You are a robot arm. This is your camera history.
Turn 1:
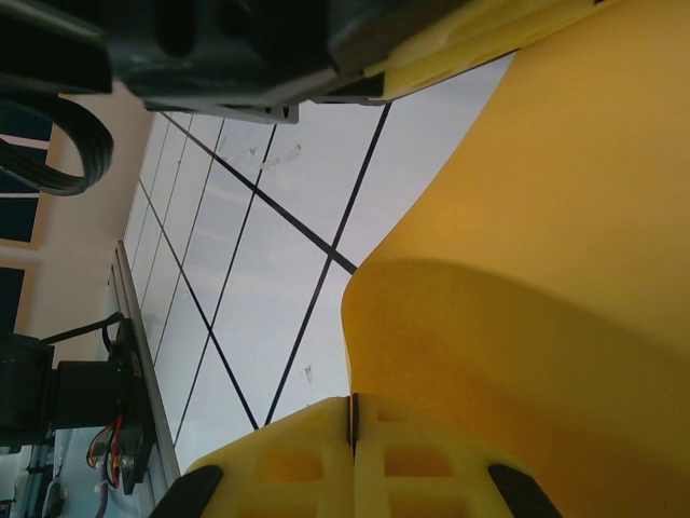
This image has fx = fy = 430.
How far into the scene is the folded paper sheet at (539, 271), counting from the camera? approx. 99 mm
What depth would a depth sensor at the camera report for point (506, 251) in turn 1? approx. 105 mm
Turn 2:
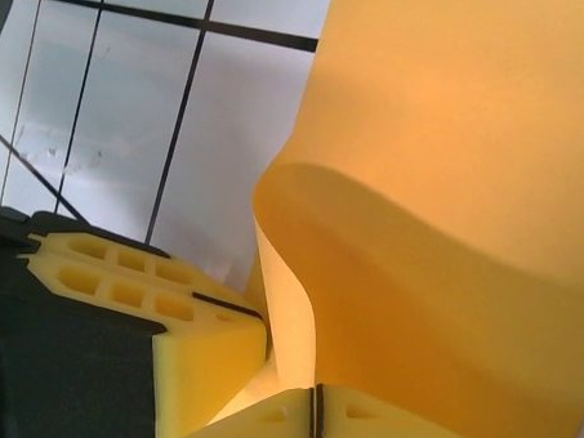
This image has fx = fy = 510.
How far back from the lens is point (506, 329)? approx. 99 mm
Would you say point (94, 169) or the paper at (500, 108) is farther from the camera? point (94, 169)
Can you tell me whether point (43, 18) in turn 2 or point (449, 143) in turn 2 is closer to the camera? point (449, 143) in turn 2
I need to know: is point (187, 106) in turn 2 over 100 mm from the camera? yes
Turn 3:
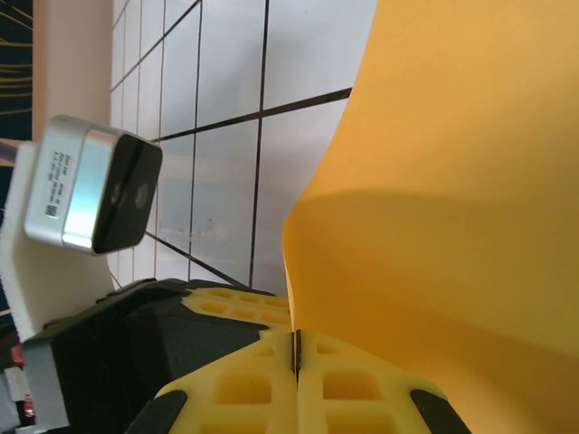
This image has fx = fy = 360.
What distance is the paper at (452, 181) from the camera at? approx. 98 mm
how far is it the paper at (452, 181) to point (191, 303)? approx. 97 mm
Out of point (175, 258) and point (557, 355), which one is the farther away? point (175, 258)
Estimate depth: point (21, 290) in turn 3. approx. 111 mm
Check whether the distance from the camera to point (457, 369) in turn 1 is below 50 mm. no
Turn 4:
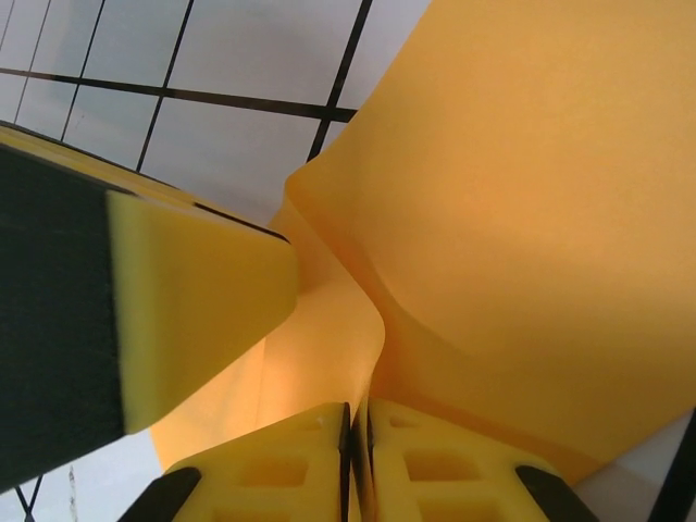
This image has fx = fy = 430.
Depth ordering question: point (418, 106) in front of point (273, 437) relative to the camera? no
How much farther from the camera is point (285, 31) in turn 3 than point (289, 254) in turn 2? 34 mm
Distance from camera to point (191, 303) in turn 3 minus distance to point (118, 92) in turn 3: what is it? approx. -413 mm
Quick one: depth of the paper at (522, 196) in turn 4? approx. 87 mm
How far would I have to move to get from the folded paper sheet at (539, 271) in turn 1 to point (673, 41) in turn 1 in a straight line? approx. 54 mm
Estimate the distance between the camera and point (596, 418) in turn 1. approx. 87 mm
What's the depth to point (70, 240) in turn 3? approx. 114 mm
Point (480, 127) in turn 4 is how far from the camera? approx. 94 mm
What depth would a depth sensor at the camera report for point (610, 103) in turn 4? approx. 79 mm
